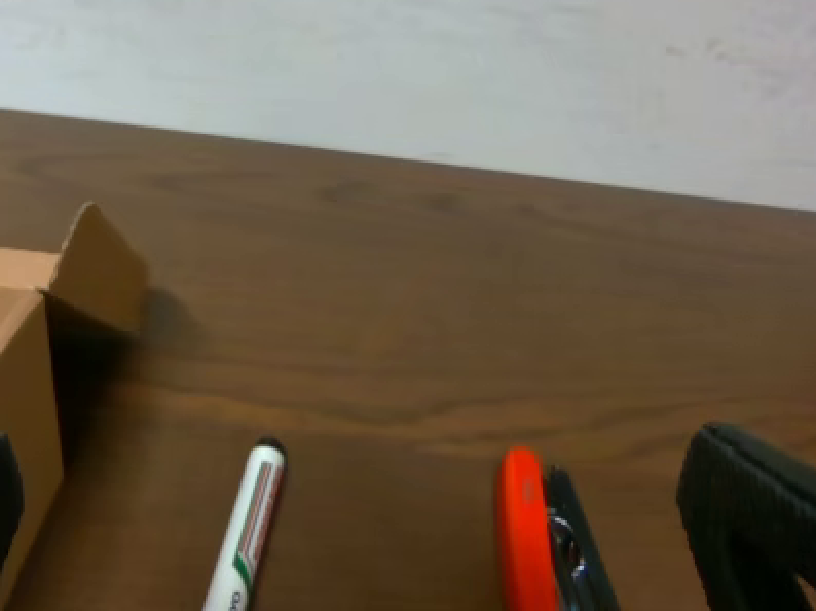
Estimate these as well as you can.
gripper lateral delta to the marker at 266,463	Left by 2.9 cm.
fingertips to the marker at 266,463 along approach axis	15.2 cm.
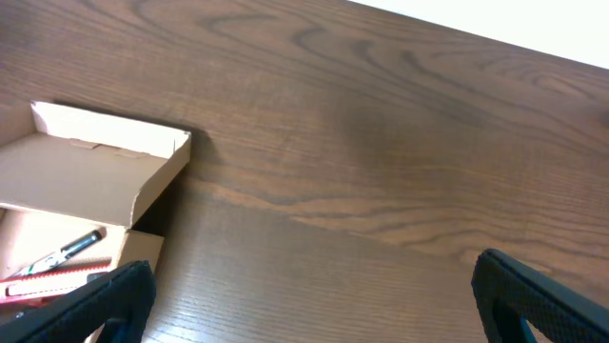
gripper lateral delta to the marker at 60,256	Left by 27.7 cm.
fingertips to the marker at 60,256 along approach axis	20.3 cm.
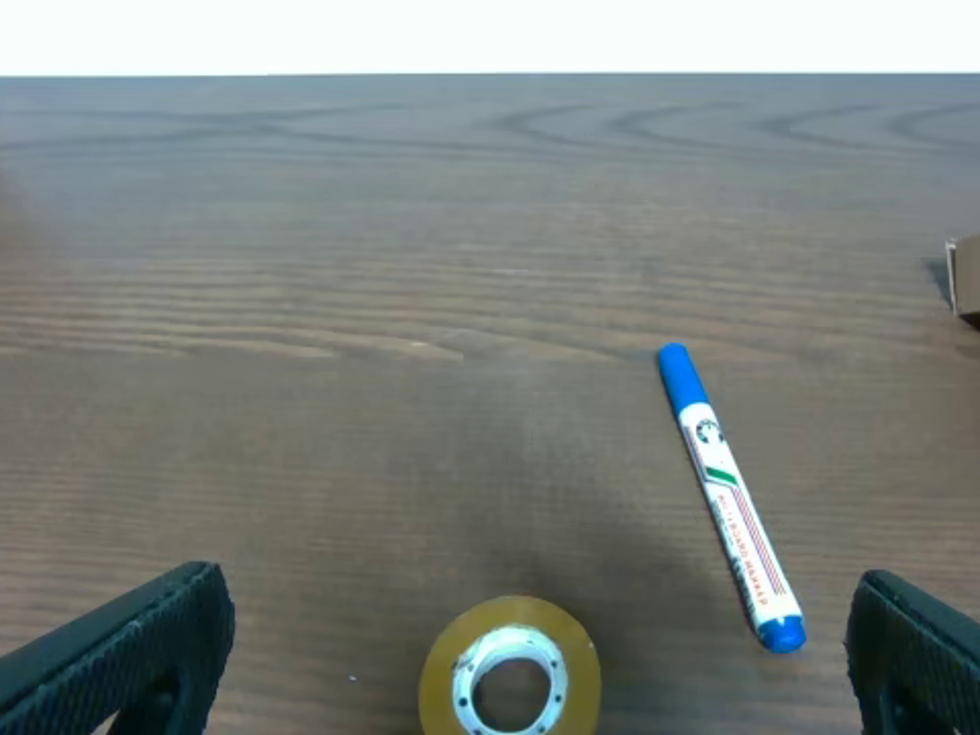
gripper lateral delta to the marker at 754,560	Right by 7.9 cm.
fingertips to the tape roll at 513,629 along approach axis	8.5 cm.
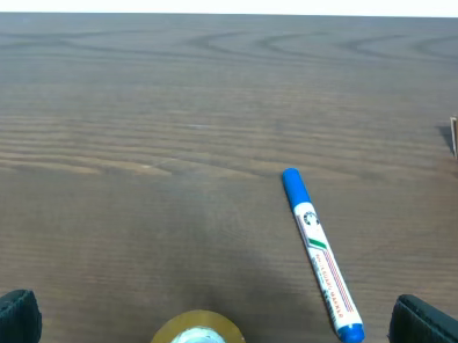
gripper lateral delta to the yellow tape roll at 200,328	Left by 0.6 cm.
fingertips to the marker at 336,294 along approach axis	10.6 cm.
